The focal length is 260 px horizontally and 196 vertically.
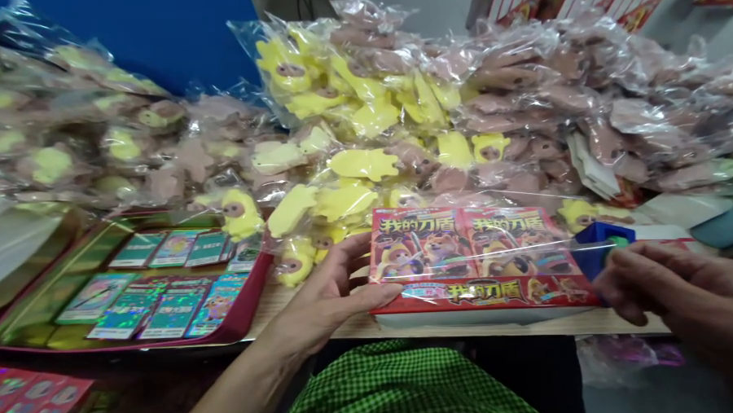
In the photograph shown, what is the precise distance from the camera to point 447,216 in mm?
283

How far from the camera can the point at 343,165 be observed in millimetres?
411

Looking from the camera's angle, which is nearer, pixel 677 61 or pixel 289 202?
pixel 289 202

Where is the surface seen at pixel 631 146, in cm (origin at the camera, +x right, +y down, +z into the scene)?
(47.5, -14.4, 42.3)

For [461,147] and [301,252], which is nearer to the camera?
[301,252]

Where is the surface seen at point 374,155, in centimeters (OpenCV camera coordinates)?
(1.6, -10.1, 41.6)

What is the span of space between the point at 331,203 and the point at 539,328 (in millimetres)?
383

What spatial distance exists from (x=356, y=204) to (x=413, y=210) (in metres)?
0.13

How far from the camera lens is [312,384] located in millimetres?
373

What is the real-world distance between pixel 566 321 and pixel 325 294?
12.86 inches

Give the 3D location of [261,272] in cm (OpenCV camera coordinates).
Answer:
(-14.7, 12.6, 37.4)

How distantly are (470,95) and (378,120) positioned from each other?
8.05 inches

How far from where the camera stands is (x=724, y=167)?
1.218 ft

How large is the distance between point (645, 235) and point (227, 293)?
72.2 centimetres

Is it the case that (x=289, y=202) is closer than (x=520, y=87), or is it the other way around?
(x=289, y=202)

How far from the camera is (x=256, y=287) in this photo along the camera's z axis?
0.36 m

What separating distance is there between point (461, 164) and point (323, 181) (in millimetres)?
249

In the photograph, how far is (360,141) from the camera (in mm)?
431

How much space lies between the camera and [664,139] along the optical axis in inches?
15.34

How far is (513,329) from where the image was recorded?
11.70 inches

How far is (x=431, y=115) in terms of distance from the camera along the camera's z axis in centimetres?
43.3
